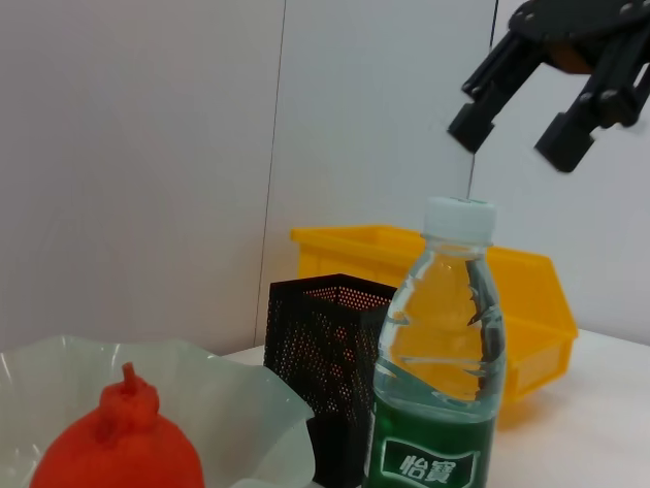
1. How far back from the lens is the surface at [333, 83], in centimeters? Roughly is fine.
63
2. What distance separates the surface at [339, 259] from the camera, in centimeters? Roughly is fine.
53
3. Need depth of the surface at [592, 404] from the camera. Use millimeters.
548
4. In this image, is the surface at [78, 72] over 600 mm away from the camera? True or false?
false
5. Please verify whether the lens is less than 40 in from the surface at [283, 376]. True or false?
true
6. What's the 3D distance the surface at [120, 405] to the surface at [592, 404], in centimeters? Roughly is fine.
42
